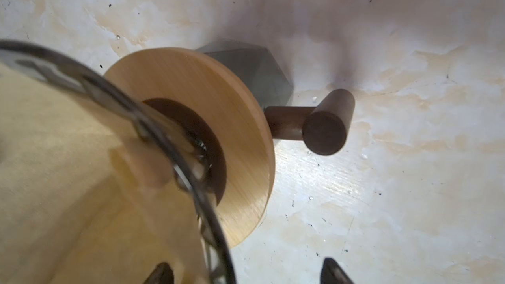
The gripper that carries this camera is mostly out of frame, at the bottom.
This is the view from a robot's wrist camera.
how far left-right is the dark brown handle at (318, 126) relative to the hand
Use inches.
Answer:
right by 1.3 in
What is the current distance between the fingertips and the brown paper coffee filter at (73, 249) (inches)?
Answer:
~2.7 in
I need the offset from my fingertips to the round wooden collar at (179, 75) along my own left/right, up/down and forward/back axes. Use inches.
Answer:
left by 1.1 in; up by 2.1 in; forward by 2.0 in
